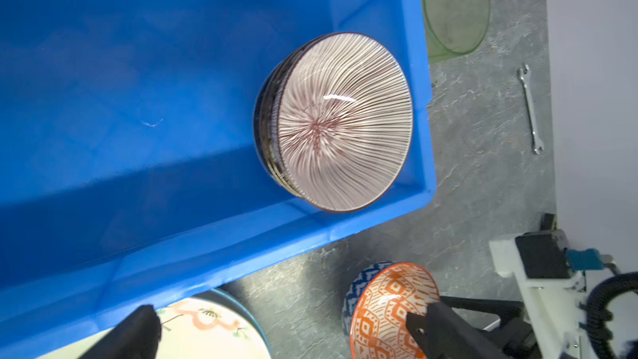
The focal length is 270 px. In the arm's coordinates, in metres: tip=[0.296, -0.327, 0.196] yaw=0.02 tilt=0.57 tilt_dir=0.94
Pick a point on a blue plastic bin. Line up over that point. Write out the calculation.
Blue plastic bin: at (90, 196)
Where the gripper would land: (226, 238)
Error right in the image ≈ -0.100 m
Error up in the image ≈ 0.027 m
Image right, in the arm's axes = (cos(yaw), sin(yaw)) = (cos(0.02), sin(0.02)) = (1.000, 0.020)
Image up, in the arm's axes = (-sin(yaw), cos(yaw)) = (-0.020, 1.000)
Move = error right × image right + error up × image up = -0.100 × (1.000, 0.020) + 0.027 × (-0.020, 1.000) = (-0.101, 0.025) m
Target = tip + move = (0.296, -0.327) + (-0.101, 0.025) = (0.195, -0.302) m
Length of the move = √((-0.101)² + 0.025²) = 0.104 m
Already lined up (within 0.02 m)? 0.104 ≥ 0.02, so no
